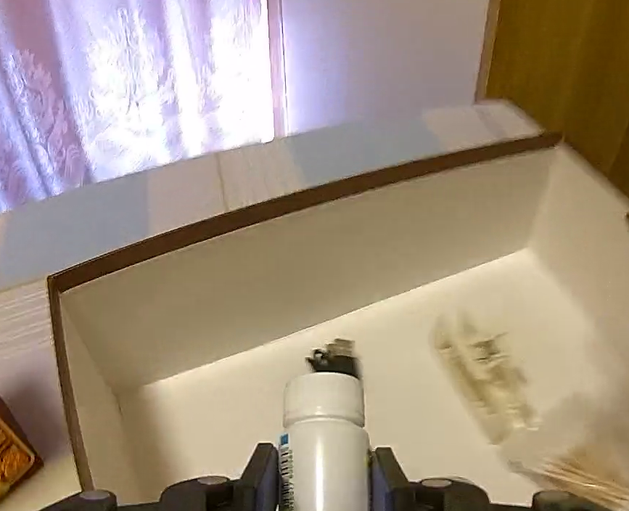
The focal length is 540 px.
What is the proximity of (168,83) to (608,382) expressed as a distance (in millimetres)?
1276

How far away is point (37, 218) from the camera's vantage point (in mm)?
476

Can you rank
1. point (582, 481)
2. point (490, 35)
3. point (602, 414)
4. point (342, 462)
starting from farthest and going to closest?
1. point (490, 35)
2. point (602, 414)
3. point (582, 481)
4. point (342, 462)

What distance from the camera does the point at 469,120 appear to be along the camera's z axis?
57.8 centimetres

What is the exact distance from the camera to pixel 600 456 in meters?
0.28

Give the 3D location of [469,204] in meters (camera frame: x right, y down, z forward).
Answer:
(0.105, -0.036, 0.358)

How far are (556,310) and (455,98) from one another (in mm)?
379

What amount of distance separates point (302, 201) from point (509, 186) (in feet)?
0.51

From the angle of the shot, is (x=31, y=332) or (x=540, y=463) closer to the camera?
(x=540, y=463)

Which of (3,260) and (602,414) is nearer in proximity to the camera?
(602,414)

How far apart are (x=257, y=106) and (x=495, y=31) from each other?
3.274 ft

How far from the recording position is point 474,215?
368 mm

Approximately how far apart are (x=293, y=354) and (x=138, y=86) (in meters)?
1.16

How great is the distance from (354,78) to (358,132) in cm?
47.0

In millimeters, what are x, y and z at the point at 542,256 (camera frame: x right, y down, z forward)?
(184, -3, 413)

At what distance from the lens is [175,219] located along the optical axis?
1.522 ft

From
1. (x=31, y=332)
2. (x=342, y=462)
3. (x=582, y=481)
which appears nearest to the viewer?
(x=342, y=462)

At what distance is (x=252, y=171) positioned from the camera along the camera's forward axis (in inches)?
20.07

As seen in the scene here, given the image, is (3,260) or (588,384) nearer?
(588,384)

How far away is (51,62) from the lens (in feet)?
3.83

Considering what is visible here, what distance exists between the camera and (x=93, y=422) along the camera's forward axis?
0.24 meters

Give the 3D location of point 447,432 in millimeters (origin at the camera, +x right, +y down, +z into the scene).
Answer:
(83, 108, 316)

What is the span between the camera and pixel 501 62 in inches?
22.89
